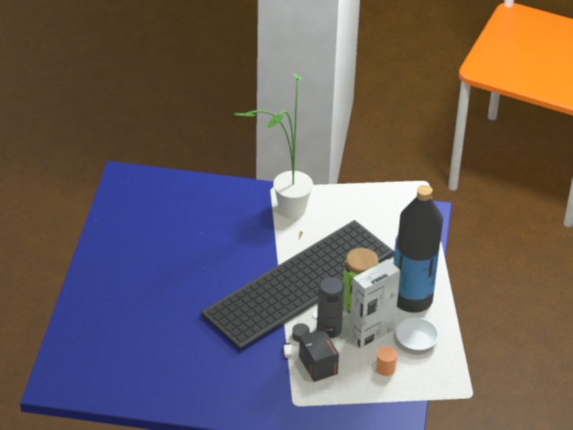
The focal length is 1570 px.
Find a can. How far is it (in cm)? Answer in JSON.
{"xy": [330, 306], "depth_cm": 316.4}
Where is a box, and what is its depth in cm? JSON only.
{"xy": [319, 355], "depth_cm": 311.7}
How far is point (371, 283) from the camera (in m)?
3.107
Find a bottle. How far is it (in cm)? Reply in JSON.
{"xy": [418, 251], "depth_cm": 316.8}
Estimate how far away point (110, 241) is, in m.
3.426
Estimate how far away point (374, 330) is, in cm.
320.9
